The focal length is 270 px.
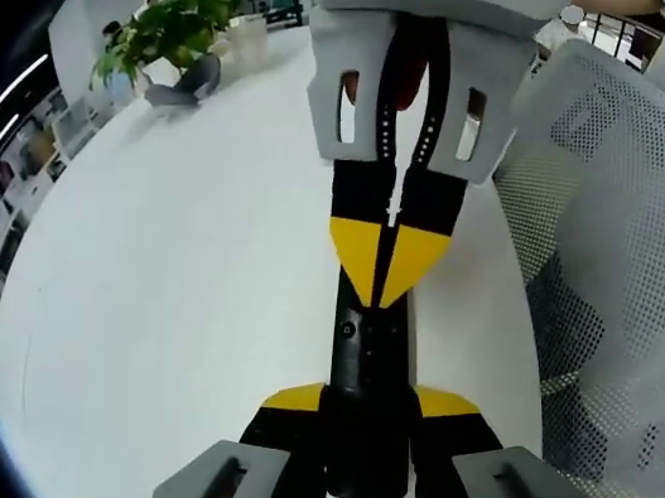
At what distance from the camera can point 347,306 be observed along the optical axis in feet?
0.468

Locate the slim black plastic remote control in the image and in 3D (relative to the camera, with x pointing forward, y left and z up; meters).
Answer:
[367, 364], at (0.114, -0.015, -0.054)

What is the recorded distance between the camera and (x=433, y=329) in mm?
137

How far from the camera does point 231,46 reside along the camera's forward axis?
0.414 metres

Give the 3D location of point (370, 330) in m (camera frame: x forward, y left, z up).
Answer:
(0.130, -0.018, -0.042)

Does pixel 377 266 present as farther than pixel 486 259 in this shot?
No

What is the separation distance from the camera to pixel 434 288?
15.1cm

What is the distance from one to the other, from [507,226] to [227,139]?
0.318m

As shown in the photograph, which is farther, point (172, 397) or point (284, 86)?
point (284, 86)

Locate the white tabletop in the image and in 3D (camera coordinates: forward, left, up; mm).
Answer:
(170, 257), at (197, 139, -7)

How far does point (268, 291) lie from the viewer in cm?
16.7

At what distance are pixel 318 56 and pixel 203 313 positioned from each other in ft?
0.535

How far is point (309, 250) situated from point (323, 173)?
0.081 metres

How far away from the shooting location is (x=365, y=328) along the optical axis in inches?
5.18

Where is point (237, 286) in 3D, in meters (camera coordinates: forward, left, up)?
(0.172, 0.065, -0.025)

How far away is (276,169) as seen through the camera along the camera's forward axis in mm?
241

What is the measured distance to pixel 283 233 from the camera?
19.3 centimetres

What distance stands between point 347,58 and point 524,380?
7.06 inches

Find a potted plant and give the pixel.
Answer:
(164,37)

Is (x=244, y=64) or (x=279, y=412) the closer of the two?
(x=279, y=412)
